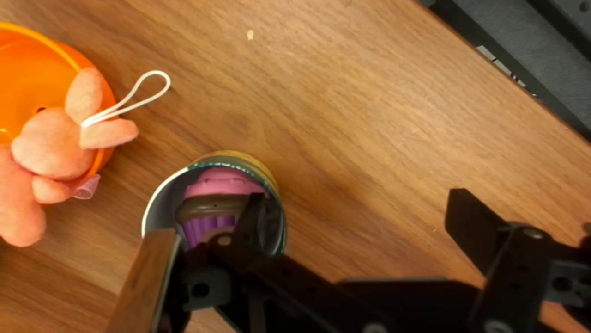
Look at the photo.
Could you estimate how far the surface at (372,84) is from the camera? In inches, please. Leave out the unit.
8.3

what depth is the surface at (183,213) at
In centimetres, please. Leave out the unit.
15.4

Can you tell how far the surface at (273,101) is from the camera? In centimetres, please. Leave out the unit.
20.8

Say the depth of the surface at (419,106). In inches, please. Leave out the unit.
8.5

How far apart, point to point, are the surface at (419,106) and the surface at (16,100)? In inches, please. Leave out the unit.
9.2

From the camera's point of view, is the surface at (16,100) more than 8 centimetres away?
Yes

